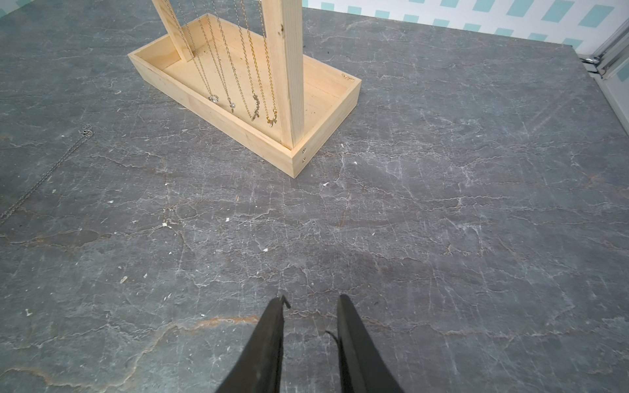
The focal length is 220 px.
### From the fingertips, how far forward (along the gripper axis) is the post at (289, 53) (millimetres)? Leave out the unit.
132

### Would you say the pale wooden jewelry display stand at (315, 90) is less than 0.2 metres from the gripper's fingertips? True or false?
false

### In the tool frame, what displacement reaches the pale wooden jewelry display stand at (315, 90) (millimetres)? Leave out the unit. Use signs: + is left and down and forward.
(-6, -64, +304)

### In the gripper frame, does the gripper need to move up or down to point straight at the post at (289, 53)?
up

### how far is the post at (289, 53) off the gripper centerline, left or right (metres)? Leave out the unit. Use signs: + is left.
+0.017

